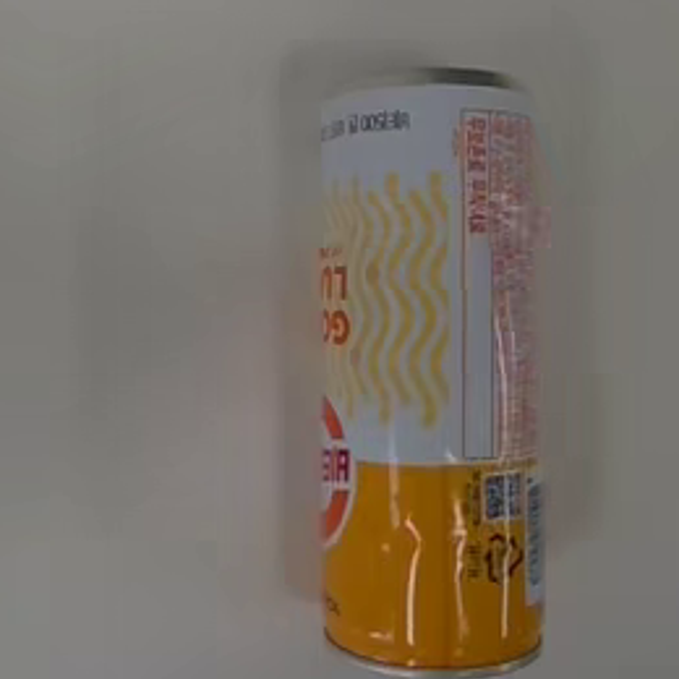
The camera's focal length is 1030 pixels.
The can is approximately 4.8 centimetres in width.
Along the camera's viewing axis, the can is 22.2 centimetres out.
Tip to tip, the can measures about 13.1 centimetres.
